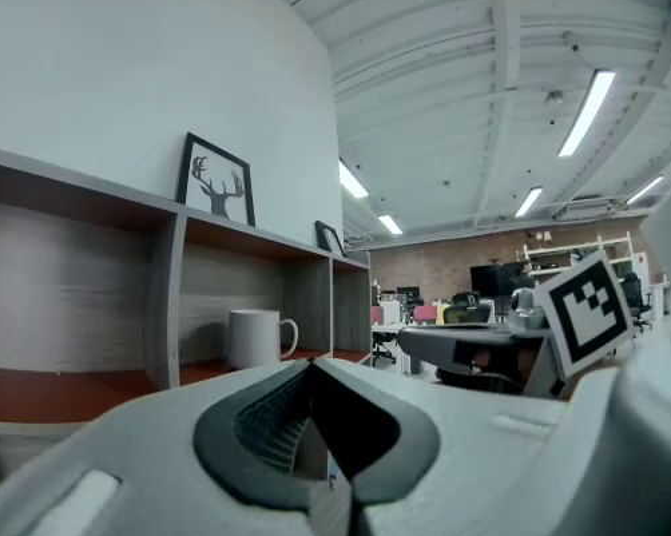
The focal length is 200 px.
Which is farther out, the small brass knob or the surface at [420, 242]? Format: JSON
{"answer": null}
Nearer to camera: the cup, or the surface at [473, 238]? Format: JSON
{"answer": "cup"}
depth from camera for the surface at [493, 265]
Give it in feet. Format: JSON
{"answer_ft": 13.8}
